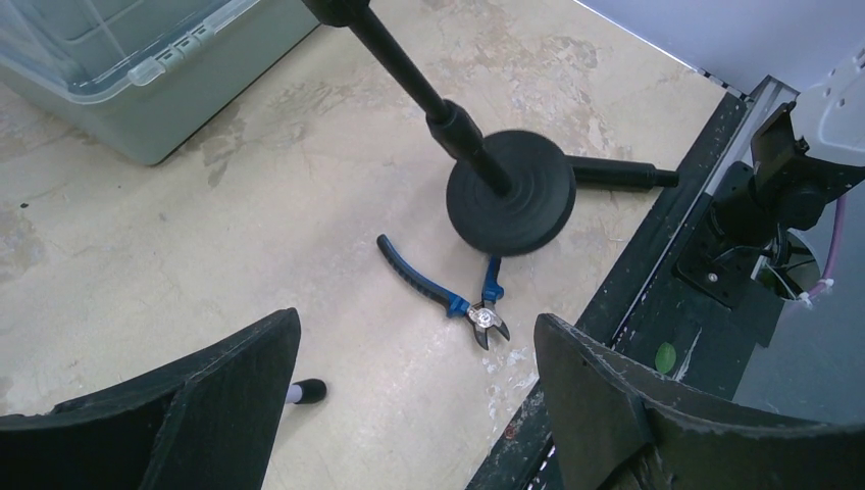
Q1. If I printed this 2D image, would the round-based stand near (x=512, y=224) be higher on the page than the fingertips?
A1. yes

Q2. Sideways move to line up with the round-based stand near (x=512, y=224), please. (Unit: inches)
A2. right: 2.7 inches

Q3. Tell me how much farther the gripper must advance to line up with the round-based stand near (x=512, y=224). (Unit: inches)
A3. 6.9 inches

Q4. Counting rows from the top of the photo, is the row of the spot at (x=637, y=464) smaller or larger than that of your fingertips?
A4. larger

